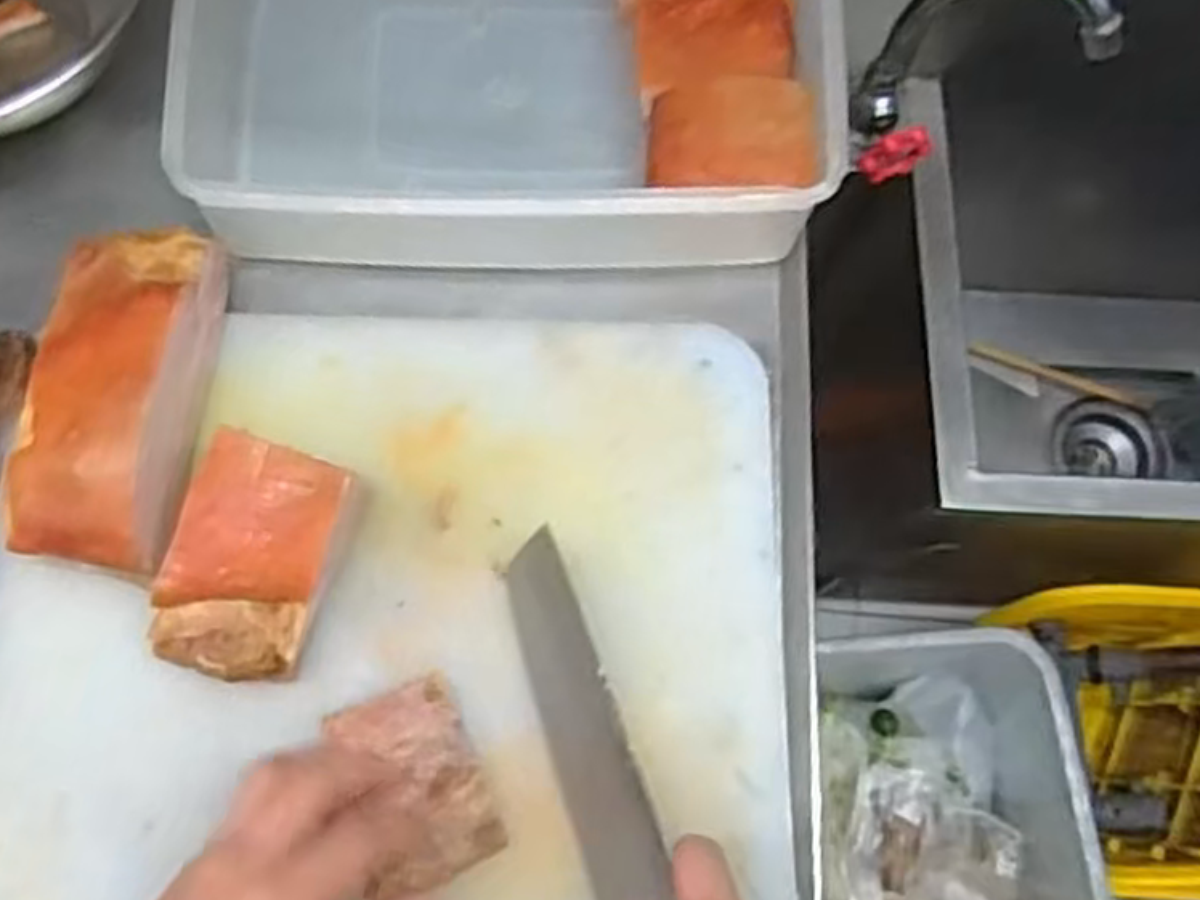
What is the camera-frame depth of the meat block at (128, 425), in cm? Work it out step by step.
Opposite edges: (157, 231), (74, 563)
Real size across the line of sight ≈ 16.7 cm
Size in the image = √((157 − 74)² + (563 − 231)²) = 342 px
Focal length ≈ 1160 px
Distance = focal length × real size ÷ size in the image = 1160 × 16.7 ÷ 342 = 56.6 cm
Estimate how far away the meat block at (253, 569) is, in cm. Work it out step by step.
Opposite edges: (290, 447), (204, 674)
Real size across the line of sight ≈ 11.3 cm
Size in the image = √((290 − 204)² + (674 − 447)²) = 243 px
Distance = focal length × real size ÷ size in the image = 1160 × 11.3 ÷ 243 = 53.9 cm
